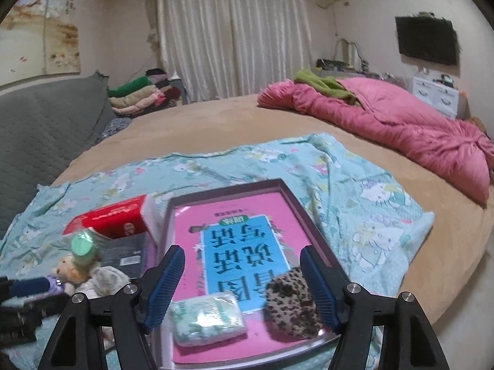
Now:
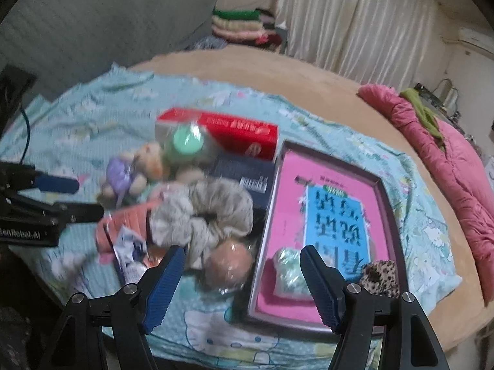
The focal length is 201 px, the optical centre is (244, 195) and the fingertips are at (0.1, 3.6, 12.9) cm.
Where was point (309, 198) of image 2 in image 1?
[205, 241]
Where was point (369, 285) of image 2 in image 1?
[284, 301]
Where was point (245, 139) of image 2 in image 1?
[120, 221]
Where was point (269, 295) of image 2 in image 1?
[182, 347]
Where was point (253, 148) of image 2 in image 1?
[127, 226]
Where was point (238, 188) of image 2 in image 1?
[111, 270]
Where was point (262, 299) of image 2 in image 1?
[176, 352]
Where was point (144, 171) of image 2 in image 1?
[67, 279]
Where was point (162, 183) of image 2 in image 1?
[83, 283]
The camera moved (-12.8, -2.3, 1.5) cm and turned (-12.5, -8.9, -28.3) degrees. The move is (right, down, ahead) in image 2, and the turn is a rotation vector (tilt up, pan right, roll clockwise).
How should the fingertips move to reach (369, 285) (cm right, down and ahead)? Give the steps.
Same point in image 1: (284, 301)
Lens distortion: too large to triangulate
Estimated depth ≈ 18.6 cm
Right of the camera ≈ 14.9 cm
Down from the camera ≈ 10.6 cm
From the fingertips = (right, down, depth) - fingertips = (14.9, 10.6, 18.6) - (0.1, 3.6, 12.9) = (14.8, 7.0, 5.7) cm
Would closing now pinch that exact spot? no
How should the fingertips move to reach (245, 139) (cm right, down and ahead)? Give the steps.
Same point in image 1: (120, 221)
Lens distortion: too large to triangulate
Estimated depth ≈ 25.0 cm
Right of the camera ≈ 0.1 cm
Down from the camera ≈ -7.2 cm
From the fingertips = (right, down, depth) - fingertips = (0.1, -7.2, 25.0) - (0.1, 3.6, 12.9) = (0.0, -10.8, 12.1) cm
Would closing now pinch that exact spot? no
